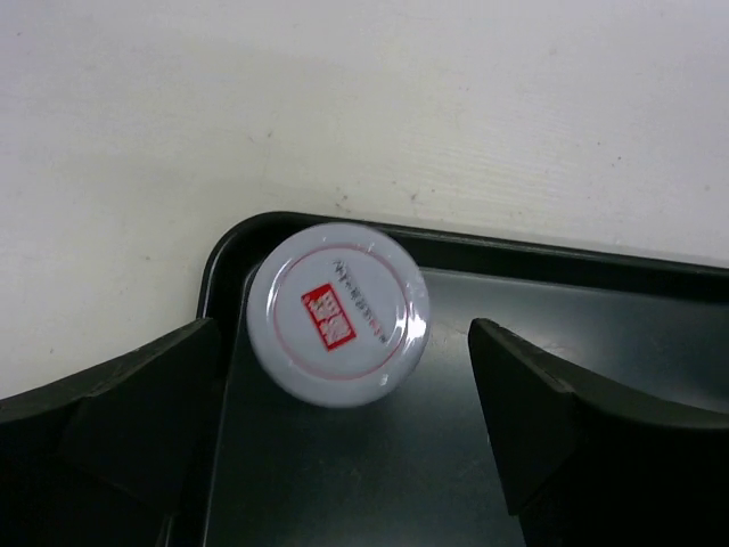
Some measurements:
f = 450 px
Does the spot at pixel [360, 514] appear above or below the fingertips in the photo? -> Below.
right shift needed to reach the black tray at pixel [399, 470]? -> Yes.
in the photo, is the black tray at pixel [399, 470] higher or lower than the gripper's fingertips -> Lower.
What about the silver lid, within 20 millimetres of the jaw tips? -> Yes.
